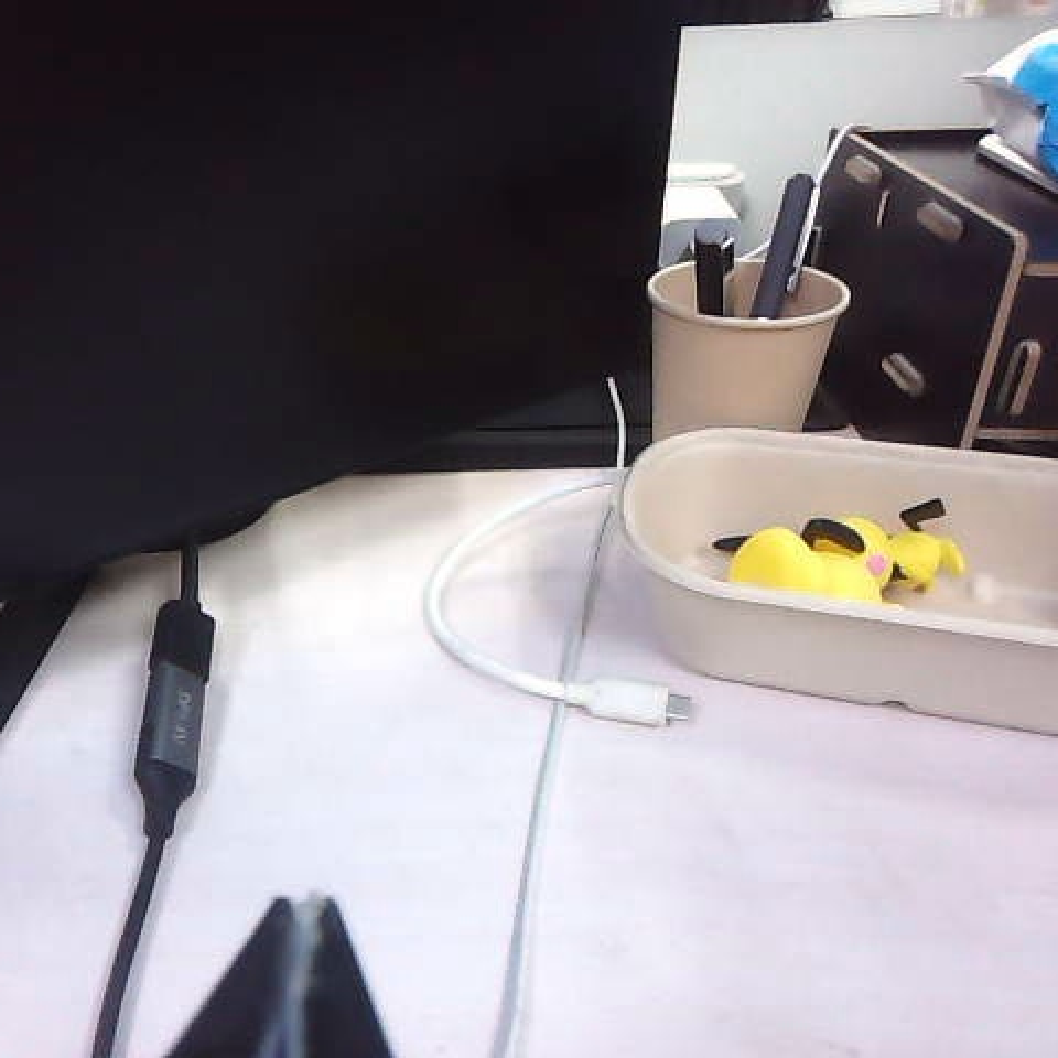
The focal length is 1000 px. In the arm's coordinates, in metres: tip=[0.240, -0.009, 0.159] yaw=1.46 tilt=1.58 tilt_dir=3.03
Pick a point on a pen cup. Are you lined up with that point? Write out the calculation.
Pen cup: pixel (746, 344)
Spot straight below the gripper: below the picture
Gap right in the picture ≈ 0.131 m
Gap up in the picture ≈ 0.295 m
Picture right, in the arm's axes = (cos(yaw), sin(yaw)) = (cos(1.46), sin(1.46)) = (0.111, 0.994)
Picture up, in the arm's axes = (-sin(yaw), cos(yaw)) = (-0.994, 0.111)
Move = gap right · picture right + gap up · picture up = 0.131 · (0.111, 0.994) + 0.295 · (-0.994, 0.111) = (-0.279, 0.163) m
Goal = tip + move = (0.240, -0.009) + (-0.279, 0.163) = (-0.039, 0.154) m
Distance to move = √((-0.279)² + 0.163²) = 0.323 m
Lined up (within 0.02 m)? 0.323 ≥ 0.02, so no
